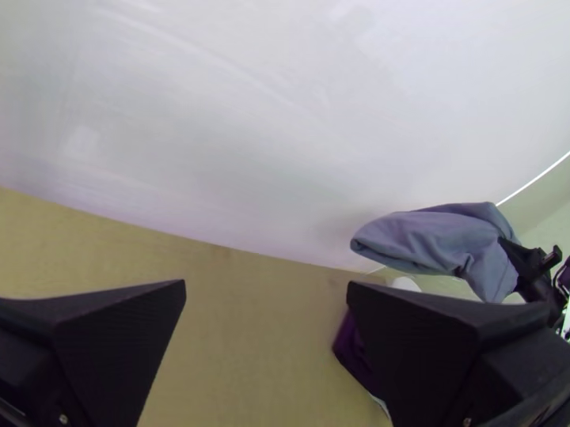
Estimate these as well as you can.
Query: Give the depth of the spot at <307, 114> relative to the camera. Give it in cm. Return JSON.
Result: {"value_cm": 41.1}
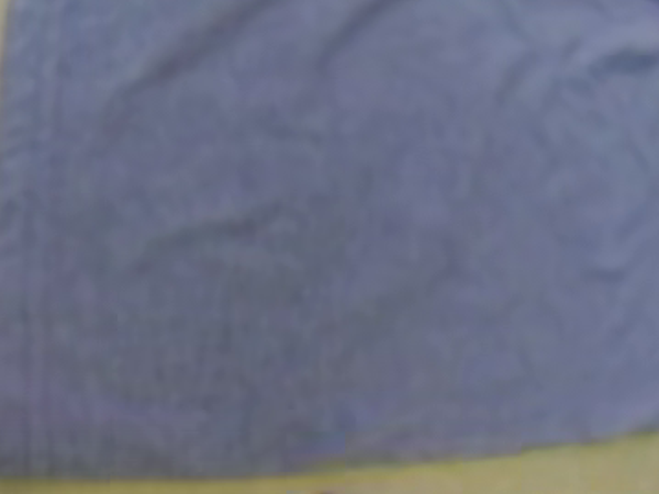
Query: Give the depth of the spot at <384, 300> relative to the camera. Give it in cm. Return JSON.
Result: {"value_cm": 24.9}
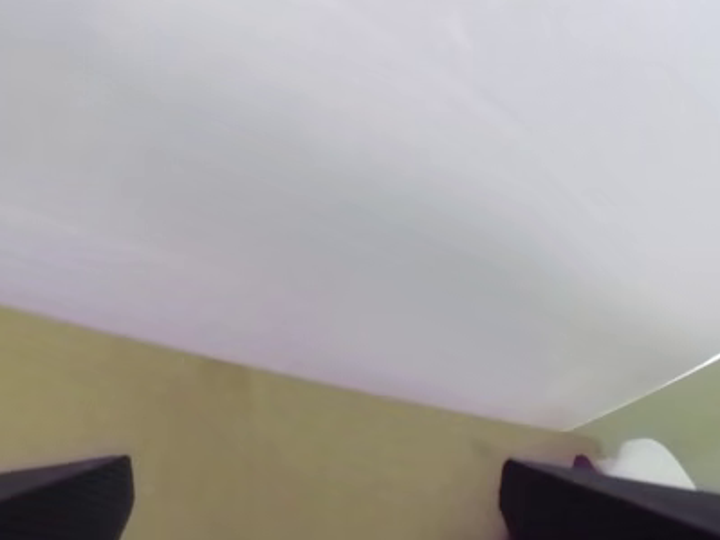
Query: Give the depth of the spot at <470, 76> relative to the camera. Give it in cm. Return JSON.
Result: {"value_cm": 43.1}
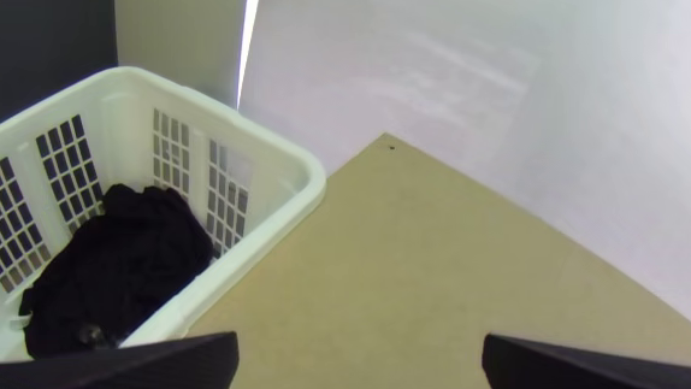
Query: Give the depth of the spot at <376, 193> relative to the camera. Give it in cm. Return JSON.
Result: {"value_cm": 44.2}
